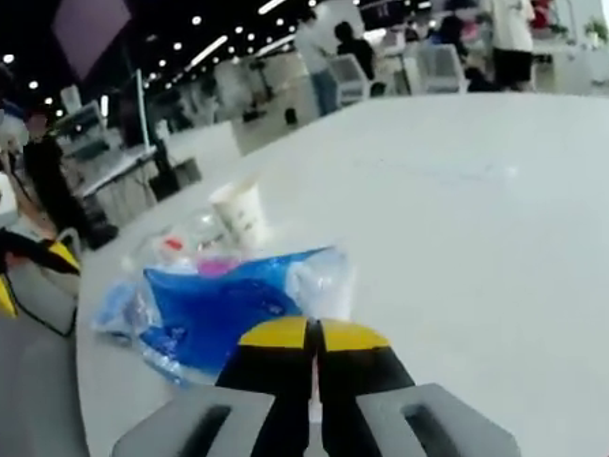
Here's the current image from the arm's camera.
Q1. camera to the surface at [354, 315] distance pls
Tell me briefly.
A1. Looks like 24.5 cm.

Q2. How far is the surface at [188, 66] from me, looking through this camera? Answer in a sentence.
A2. The depth is 406.7 cm.

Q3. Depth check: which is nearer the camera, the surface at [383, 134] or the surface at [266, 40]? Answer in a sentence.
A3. It looks like the surface at [383, 134] is nearer.

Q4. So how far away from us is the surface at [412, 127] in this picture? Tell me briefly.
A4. About 64.3 cm from the camera.

